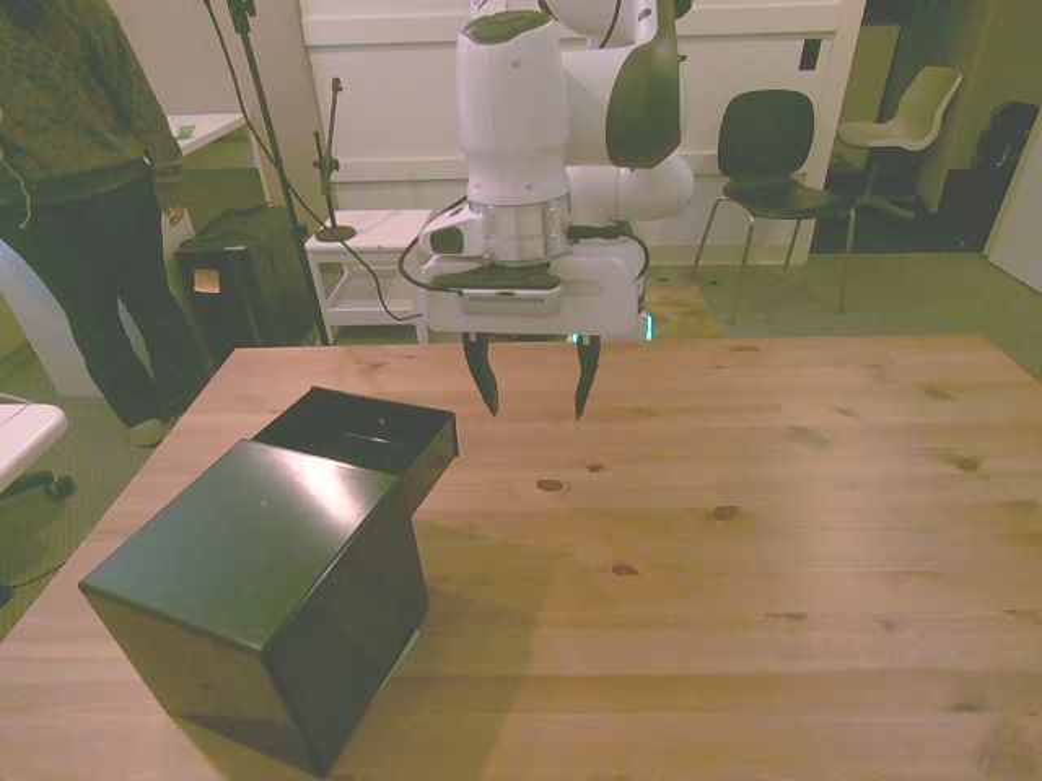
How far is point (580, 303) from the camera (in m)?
0.55
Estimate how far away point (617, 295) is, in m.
0.54
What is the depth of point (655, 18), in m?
0.57
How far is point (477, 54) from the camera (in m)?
0.46
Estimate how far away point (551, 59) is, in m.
0.46
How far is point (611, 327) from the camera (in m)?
0.56
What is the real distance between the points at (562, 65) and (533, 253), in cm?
13.9
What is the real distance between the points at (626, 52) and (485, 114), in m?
0.14
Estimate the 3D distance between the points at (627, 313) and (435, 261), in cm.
17.2
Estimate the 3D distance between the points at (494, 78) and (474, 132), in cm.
4.1
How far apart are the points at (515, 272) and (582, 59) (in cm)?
18.4
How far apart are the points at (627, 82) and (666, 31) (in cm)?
8.8
